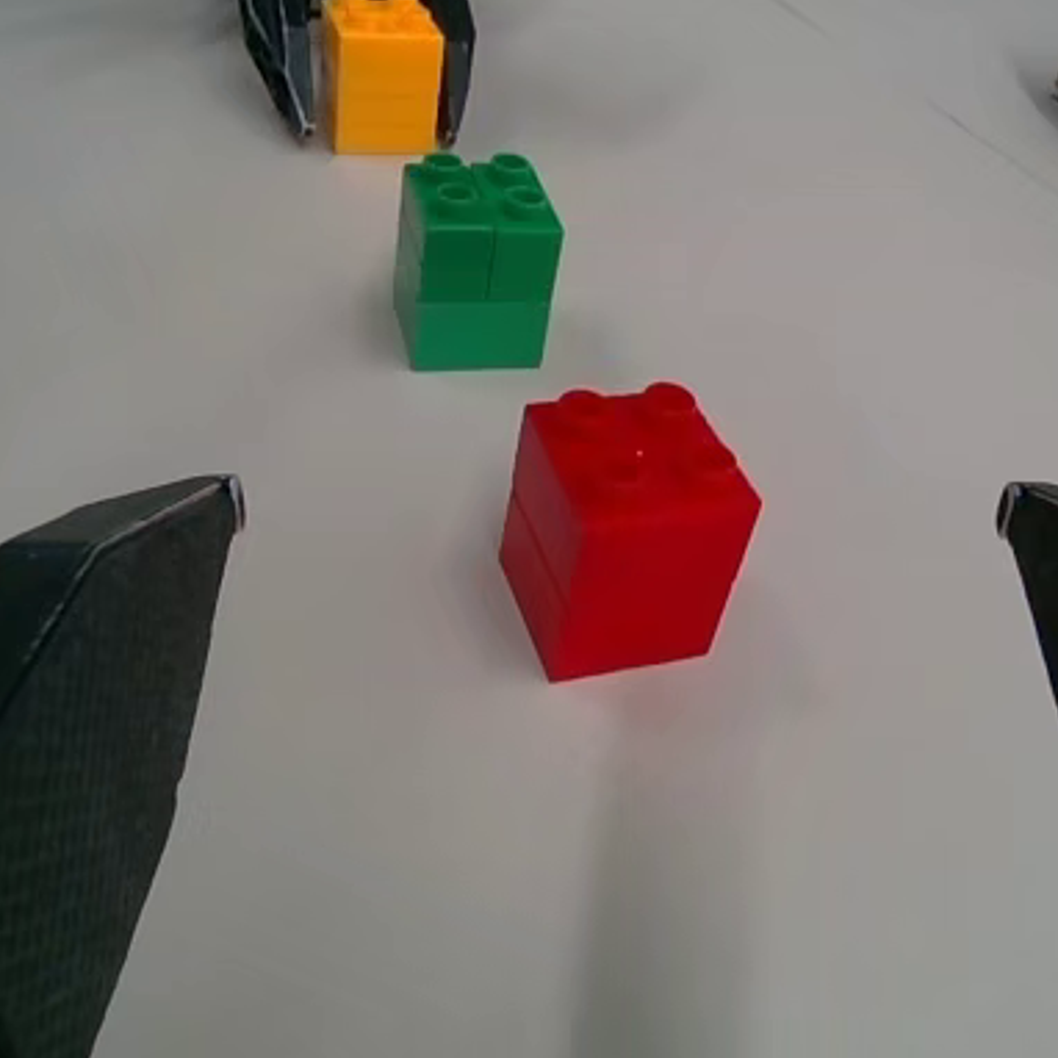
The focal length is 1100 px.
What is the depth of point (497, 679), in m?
0.191
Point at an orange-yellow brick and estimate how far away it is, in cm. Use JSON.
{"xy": [383, 42], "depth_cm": 31.1}
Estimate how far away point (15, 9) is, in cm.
37.0
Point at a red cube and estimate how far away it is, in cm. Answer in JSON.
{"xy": [635, 510], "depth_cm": 17.2}
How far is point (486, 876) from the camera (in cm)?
16.2
